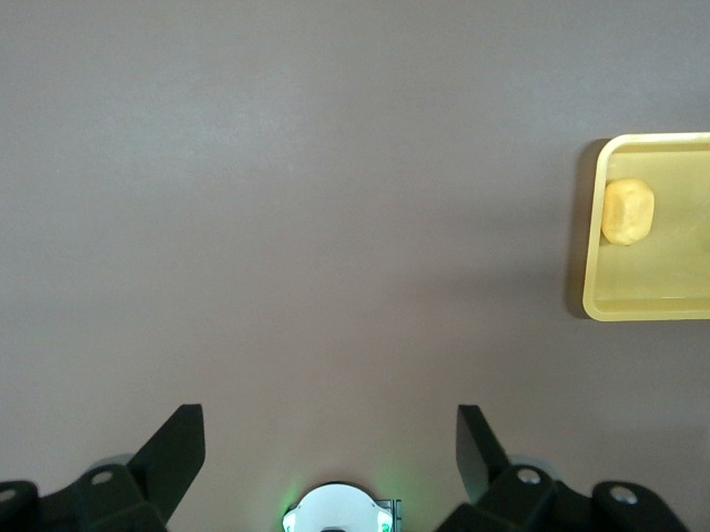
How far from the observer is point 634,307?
0.63 meters

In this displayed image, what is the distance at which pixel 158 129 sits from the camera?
60.0cm

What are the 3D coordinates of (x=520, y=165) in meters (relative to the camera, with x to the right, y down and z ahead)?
(0.227, -0.147, 0.597)

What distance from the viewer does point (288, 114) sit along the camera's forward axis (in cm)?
59.0

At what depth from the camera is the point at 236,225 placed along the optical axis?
0.63 meters

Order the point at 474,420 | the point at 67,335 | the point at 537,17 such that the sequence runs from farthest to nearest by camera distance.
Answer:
1. the point at 67,335
2. the point at 537,17
3. the point at 474,420

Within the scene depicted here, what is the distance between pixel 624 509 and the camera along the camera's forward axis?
3.59 inches

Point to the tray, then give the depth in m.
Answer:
(588,277), 0.613 m

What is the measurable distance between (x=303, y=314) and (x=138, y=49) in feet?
1.42

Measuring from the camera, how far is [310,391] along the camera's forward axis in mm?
686

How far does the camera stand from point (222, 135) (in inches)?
23.59

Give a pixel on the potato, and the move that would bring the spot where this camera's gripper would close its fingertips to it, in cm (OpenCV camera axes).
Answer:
(628, 212), offset (37.8, -14.2, 41.7)

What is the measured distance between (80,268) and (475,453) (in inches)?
27.57

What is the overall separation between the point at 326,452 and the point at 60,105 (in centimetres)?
65.6

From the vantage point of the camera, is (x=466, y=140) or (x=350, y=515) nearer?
(x=466, y=140)

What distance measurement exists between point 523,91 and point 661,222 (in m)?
0.28

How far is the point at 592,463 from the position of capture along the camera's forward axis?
0.70m

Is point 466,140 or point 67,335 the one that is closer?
point 466,140

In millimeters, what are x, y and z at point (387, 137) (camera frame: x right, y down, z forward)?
(41, -184, 594)
